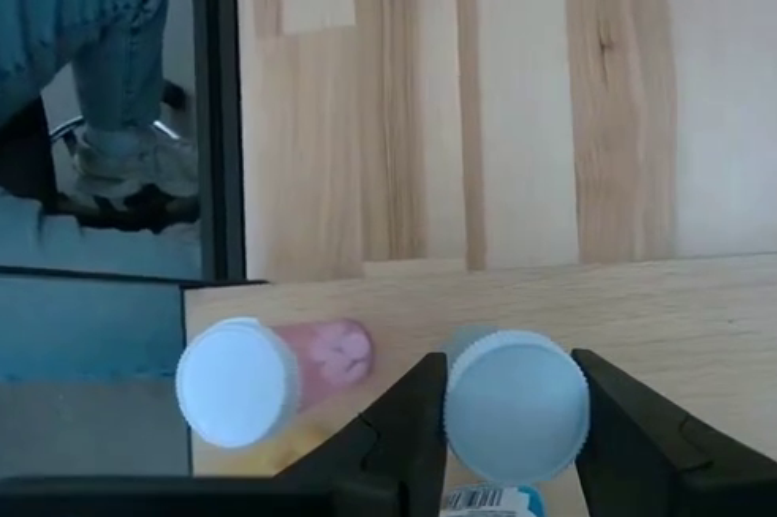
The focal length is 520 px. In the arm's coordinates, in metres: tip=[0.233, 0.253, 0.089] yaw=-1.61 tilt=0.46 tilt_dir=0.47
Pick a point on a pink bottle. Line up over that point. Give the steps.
Pink bottle: pixel (257, 373)
Where the gripper would land: (506, 377)
Offset right in the picture: about -0.050 m
Offset up in the picture: about 0.001 m
Picture right, in the arm's axes = (cos(yaw), sin(yaw)) = (cos(-1.61), sin(-1.61)) = (-0.039, -0.999)
Picture up, in the arm's axes = (-sin(yaw), cos(yaw)) = (0.999, -0.039)
Move = offset right * picture right + offset up * picture up = -0.050 * (-0.039, -0.999) + 0.001 * (0.999, -0.039) = (0.003, 0.050) m
Goal = tip + move = (0.233, 0.253) + (0.003, 0.050) = (0.236, 0.303) m
Distance to move = sqrt(0.003^2 + 0.050^2) = 0.050 m
Lined up before the move (within 0.02 m)? 0.050 >= 0.02, so no
